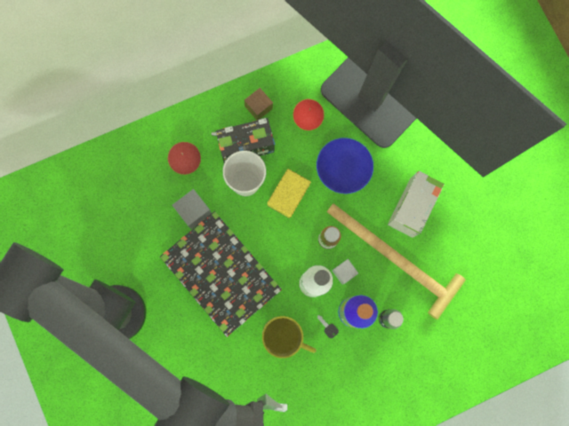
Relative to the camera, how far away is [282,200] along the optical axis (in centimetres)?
143.3

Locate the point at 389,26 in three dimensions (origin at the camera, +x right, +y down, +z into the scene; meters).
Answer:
(0.197, -0.350, 1.190)

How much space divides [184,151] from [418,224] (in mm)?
537

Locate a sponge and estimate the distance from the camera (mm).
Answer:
(288, 193), 1436 mm

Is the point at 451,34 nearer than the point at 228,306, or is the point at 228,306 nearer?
the point at 451,34

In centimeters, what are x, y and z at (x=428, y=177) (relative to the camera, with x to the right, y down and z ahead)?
(31.7, -7.7, 140.4)

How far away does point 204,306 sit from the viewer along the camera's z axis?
1391 mm

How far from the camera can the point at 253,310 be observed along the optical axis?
1394 mm

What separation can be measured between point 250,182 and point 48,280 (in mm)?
544

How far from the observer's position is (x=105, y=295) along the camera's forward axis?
121.9 cm

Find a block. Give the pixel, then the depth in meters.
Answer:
(345, 272), 1.405 meters

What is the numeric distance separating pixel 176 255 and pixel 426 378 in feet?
2.027

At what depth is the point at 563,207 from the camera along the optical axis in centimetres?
148.6

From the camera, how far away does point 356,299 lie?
4.287 ft

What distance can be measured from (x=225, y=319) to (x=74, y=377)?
13.86 inches

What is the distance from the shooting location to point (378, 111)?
1497 mm

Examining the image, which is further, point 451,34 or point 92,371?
point 92,371

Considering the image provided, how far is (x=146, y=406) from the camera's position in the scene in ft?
3.498

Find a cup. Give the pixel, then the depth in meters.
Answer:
[244,172], 1.468 meters

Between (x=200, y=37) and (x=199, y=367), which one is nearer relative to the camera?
(x=199, y=367)
